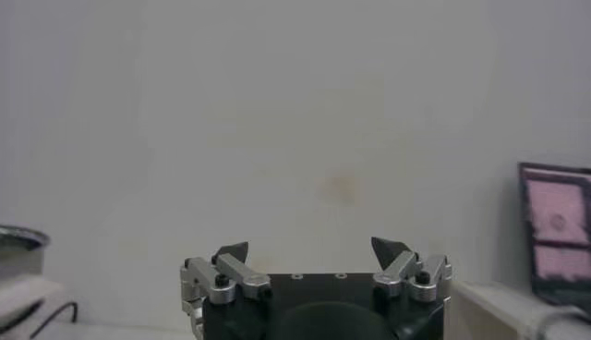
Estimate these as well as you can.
> Give the depth of the point at [237, 238] relative to the camera.
61.3 centimeters
> The point at [91, 264] is how far from the camera?
60.6 centimeters
> Would you say the point at [272, 137] lies more than 130 centimeters from where the camera is? Yes or no?
no
> how far the point at [91, 264] from the point at [237, 238]
29.8 centimeters
> please estimate depth for the point at [351, 252]
62.0 centimeters
